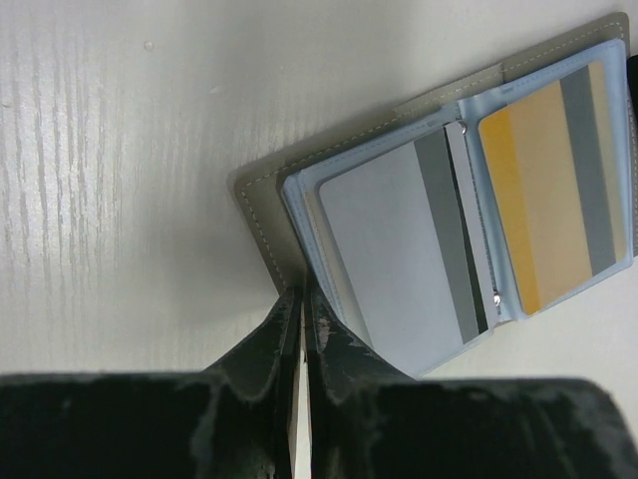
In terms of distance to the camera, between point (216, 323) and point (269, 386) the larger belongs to point (216, 323).
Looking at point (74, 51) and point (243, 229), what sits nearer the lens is point (74, 51).
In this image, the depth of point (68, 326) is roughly thirteen centimetres.
